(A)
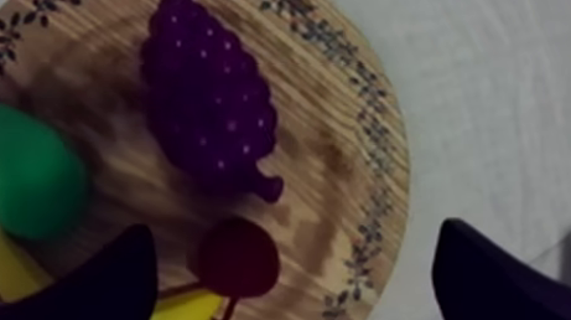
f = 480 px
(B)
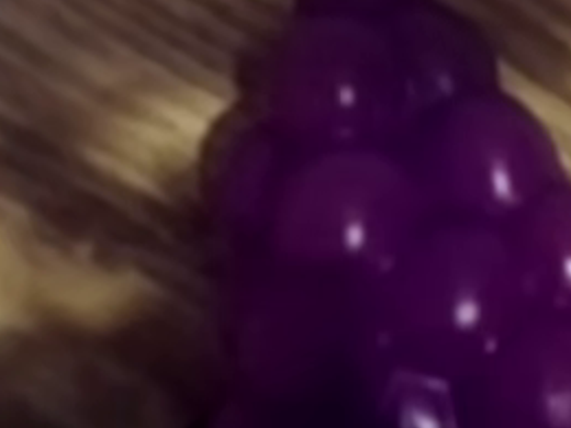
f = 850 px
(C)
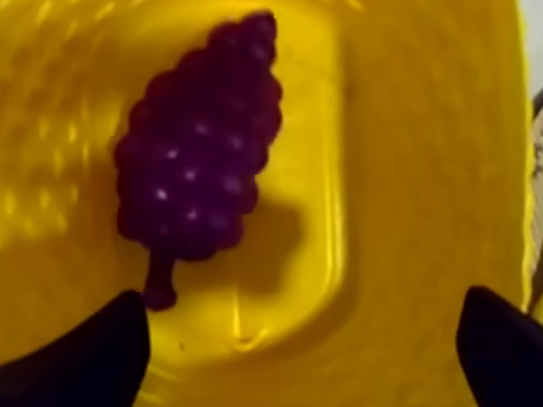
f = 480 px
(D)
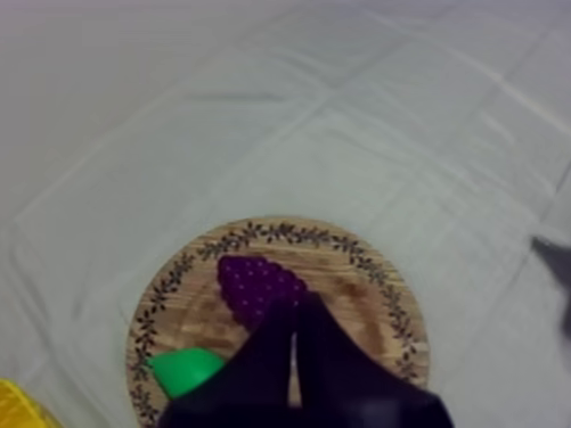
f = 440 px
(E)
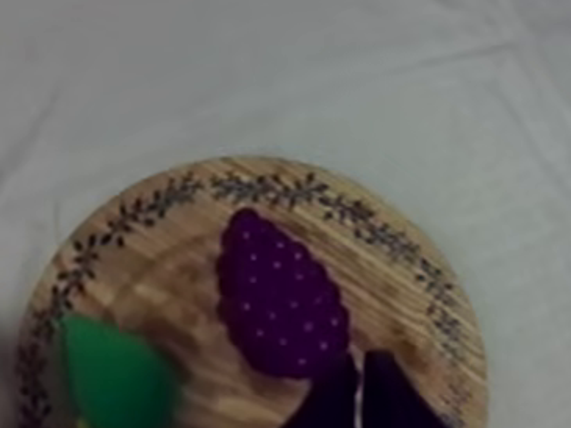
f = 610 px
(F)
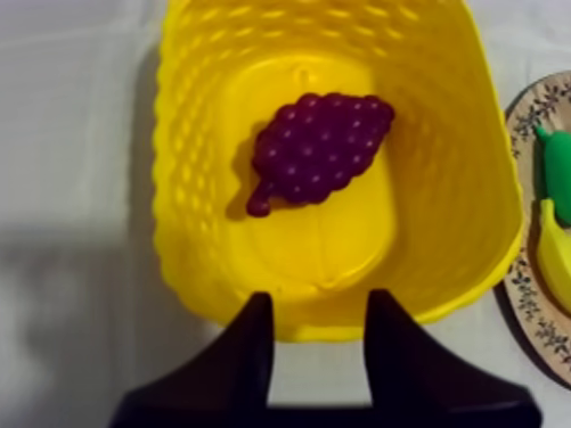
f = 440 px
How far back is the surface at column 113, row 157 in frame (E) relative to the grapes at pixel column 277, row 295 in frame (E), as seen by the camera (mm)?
66

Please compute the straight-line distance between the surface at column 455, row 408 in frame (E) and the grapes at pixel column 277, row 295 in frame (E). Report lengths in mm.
153

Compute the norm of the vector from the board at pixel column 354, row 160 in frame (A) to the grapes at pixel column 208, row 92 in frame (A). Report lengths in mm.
118

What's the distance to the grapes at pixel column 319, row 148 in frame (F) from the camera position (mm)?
279

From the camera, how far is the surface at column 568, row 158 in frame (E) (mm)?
473

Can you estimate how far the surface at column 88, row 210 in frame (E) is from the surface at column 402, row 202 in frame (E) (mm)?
229

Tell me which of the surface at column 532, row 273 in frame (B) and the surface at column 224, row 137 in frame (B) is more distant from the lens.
surface at column 224, row 137 in frame (B)

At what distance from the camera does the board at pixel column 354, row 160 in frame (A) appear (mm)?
324

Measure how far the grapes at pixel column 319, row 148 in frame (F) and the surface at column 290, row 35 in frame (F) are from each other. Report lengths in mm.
111

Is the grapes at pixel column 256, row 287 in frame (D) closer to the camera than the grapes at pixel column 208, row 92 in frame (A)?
No.

